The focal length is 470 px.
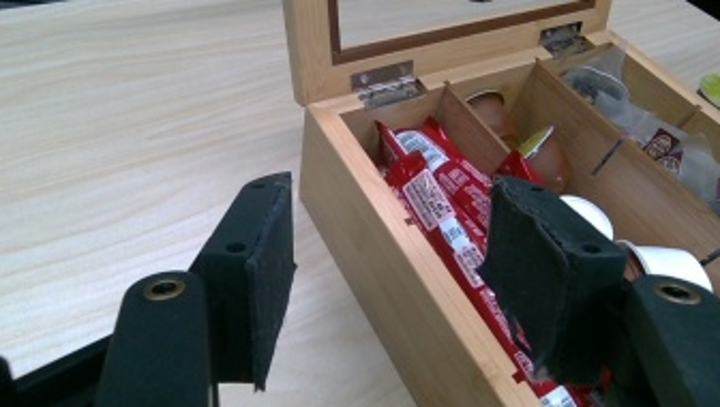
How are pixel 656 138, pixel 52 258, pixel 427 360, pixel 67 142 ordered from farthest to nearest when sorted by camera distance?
pixel 67 142, pixel 656 138, pixel 52 258, pixel 427 360

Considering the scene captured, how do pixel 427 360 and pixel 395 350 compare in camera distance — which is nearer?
pixel 427 360

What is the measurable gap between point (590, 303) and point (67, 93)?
34.4 cm

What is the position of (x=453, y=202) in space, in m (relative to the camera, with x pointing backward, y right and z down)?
(-0.218, 0.043, -0.001)

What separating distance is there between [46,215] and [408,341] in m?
0.206

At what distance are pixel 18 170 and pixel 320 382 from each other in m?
0.213

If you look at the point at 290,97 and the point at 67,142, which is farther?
the point at 290,97

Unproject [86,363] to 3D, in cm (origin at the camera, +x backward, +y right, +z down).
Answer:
(-6.6, -3.9, 2.3)

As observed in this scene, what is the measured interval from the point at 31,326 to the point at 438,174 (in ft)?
0.675

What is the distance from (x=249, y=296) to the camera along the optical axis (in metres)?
0.074

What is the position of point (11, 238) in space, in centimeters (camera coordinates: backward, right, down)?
(-24.1, -18.3, 1.9)

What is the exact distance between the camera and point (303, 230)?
271mm

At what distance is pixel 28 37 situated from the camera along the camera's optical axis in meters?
0.336

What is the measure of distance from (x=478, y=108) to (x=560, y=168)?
0.192ft

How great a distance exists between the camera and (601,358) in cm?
7.7

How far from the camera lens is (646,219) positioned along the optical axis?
249 mm

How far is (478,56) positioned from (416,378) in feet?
0.586

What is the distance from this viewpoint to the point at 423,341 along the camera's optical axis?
0.635 ft

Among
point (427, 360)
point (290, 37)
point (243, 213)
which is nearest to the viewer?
point (243, 213)

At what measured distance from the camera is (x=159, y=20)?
37.0 cm

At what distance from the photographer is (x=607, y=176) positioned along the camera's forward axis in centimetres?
26.0

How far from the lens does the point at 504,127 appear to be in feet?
0.889

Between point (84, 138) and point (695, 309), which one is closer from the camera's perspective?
point (695, 309)
